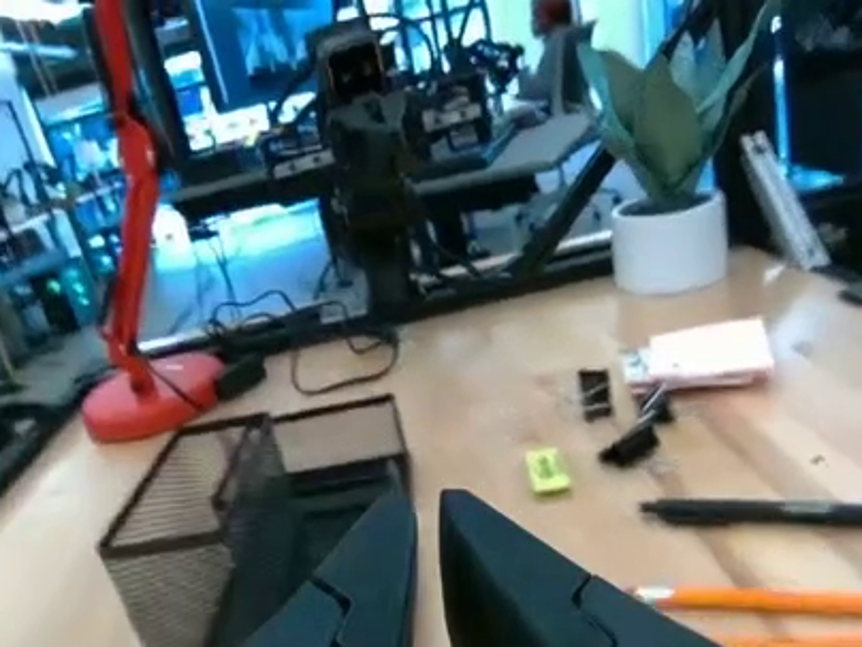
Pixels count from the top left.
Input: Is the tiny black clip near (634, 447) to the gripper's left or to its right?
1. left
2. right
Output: 2. right
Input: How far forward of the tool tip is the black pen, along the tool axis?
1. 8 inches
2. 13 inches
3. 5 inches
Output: 1. 8 inches
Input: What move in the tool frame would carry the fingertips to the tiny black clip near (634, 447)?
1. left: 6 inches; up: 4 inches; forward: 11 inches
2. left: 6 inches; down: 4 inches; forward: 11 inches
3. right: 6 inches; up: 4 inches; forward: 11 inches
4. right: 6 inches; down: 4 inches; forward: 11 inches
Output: 4. right: 6 inches; down: 4 inches; forward: 11 inches
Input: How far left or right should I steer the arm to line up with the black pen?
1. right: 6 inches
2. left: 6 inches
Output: 1. right: 6 inches
